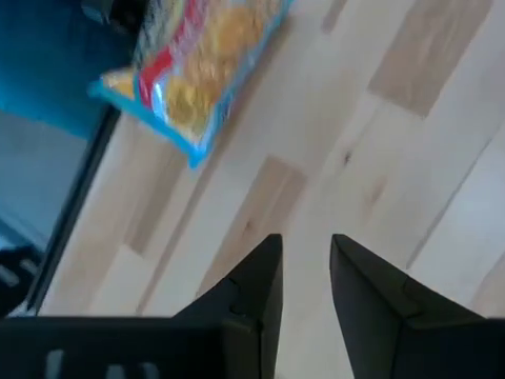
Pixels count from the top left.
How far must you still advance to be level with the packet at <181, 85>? 144 millimeters.
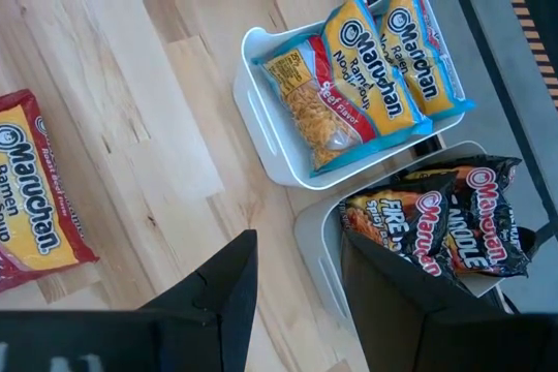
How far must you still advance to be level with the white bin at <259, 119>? 193 millimeters.
